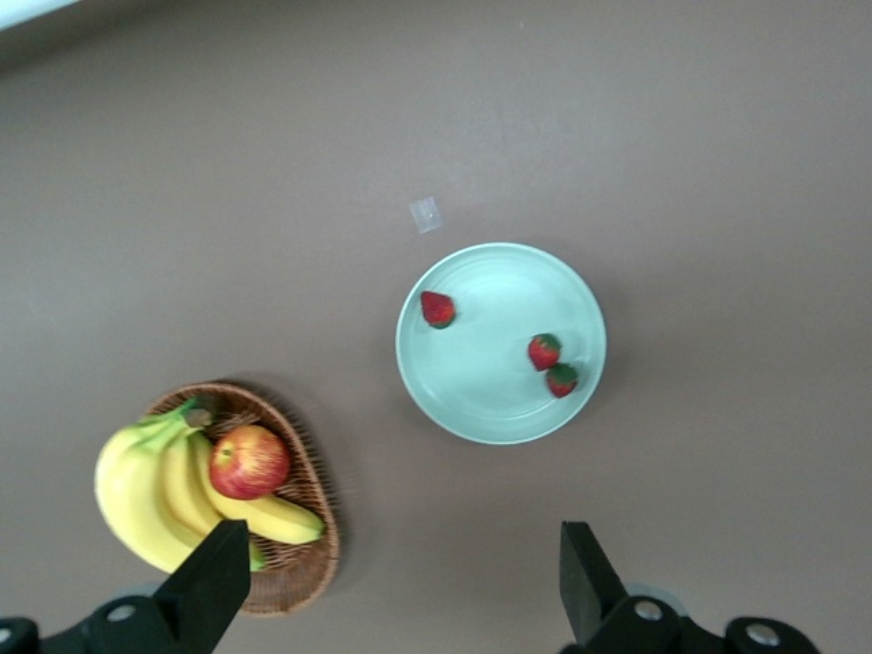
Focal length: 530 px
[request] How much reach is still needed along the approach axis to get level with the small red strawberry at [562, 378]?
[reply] About 334 millimetres.
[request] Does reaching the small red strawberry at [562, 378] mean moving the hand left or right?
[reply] Right.
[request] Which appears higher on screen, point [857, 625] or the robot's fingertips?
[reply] The robot's fingertips.
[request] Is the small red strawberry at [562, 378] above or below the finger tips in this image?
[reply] Above.
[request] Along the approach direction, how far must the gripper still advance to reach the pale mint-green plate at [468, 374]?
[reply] About 366 millimetres.
